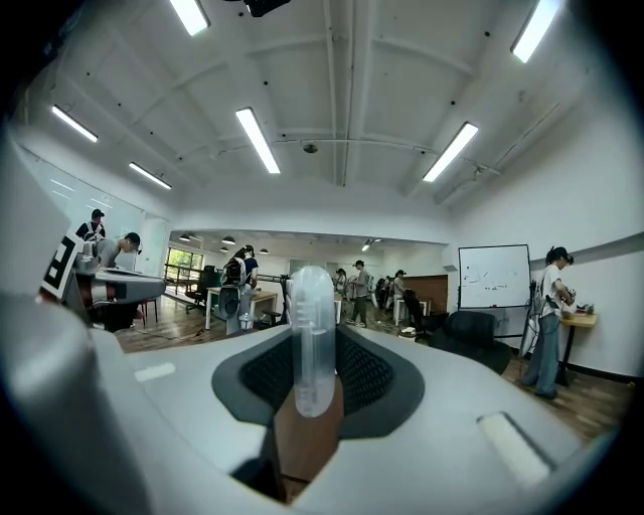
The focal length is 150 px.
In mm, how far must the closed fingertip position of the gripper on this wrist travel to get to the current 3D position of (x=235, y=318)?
2269

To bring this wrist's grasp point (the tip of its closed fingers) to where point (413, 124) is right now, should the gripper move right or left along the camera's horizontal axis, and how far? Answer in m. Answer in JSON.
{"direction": "right", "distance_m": 1.326}

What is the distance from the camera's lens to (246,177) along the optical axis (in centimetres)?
347.8

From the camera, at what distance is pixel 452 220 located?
2.941 meters

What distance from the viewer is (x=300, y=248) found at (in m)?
5.695

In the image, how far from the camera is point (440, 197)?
2905 millimetres

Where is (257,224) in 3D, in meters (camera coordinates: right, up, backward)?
(-1.533, 0.674, -3.349)

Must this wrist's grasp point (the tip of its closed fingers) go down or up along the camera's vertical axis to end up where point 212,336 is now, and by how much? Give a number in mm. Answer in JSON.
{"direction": "down", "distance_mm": 1226}

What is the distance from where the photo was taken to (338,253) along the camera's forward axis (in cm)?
557.6

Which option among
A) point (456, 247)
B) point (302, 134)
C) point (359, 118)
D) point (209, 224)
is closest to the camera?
point (359, 118)

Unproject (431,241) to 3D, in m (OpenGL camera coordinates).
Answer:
(2.430, 0.264, -2.985)

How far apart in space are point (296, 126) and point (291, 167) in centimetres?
108.1

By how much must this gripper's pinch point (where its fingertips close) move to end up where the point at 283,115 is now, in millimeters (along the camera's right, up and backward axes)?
(-597, 2171, -1697)

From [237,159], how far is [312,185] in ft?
5.925

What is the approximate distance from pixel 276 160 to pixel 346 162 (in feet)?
4.316

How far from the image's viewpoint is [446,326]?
692 millimetres

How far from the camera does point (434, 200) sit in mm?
3113

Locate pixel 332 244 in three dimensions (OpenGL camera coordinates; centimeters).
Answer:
(36.2, 32.6, -562.8)

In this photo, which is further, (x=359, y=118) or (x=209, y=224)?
(x=209, y=224)

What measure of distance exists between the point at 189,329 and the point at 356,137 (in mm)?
4046

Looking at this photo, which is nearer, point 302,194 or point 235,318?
point 235,318

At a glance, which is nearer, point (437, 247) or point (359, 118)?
point (359, 118)

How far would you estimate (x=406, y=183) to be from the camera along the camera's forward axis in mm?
3038

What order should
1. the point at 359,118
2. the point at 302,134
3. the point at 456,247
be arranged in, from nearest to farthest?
the point at 359,118 < the point at 302,134 < the point at 456,247

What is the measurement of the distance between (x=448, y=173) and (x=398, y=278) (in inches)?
115.70

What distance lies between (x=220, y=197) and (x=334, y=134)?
3.338 meters

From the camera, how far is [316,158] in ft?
8.968
